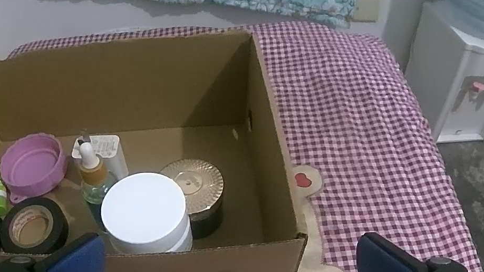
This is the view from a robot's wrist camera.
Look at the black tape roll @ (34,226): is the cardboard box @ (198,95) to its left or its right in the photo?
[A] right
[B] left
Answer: A
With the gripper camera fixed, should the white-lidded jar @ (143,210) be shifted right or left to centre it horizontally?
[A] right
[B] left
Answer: A
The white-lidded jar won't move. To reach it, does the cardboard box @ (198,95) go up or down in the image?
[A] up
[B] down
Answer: B
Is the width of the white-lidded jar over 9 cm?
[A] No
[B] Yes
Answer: A
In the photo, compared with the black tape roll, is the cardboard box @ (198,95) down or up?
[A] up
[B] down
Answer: A
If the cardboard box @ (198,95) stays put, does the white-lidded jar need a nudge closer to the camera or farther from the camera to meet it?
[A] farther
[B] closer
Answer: A
